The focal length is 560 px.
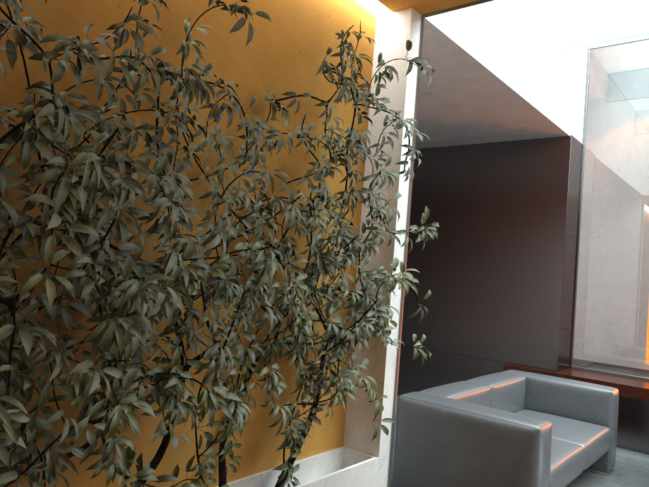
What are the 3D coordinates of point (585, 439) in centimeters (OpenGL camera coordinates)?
(185, -138, -397)

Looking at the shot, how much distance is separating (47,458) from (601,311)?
5.66 m

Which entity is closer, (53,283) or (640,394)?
(53,283)

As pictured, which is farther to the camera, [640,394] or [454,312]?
[454,312]

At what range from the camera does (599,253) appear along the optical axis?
5.93 meters

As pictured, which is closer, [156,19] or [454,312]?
[156,19]

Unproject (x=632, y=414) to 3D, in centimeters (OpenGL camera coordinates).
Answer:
(285, -158, -520)

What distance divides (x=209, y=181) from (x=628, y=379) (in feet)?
16.2

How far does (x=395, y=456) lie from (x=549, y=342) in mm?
2801

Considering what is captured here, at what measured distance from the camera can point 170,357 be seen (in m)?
2.36

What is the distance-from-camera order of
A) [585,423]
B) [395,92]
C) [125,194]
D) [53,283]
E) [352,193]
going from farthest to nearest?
[585,423] → [395,92] → [352,193] → [125,194] → [53,283]

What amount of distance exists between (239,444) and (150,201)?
1236mm

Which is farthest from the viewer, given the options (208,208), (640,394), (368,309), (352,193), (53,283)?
(640,394)

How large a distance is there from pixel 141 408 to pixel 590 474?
405 centimetres

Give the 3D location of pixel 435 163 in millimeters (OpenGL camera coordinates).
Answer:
(1327, 956, -6705)

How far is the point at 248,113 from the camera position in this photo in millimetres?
2656

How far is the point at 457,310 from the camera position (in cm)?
637

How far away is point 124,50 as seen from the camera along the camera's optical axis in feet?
6.59

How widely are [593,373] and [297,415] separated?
4155 millimetres

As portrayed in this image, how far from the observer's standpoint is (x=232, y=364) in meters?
2.26

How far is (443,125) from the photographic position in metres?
5.77

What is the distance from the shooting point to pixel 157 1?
6.04 ft

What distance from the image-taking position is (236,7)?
82.7 inches
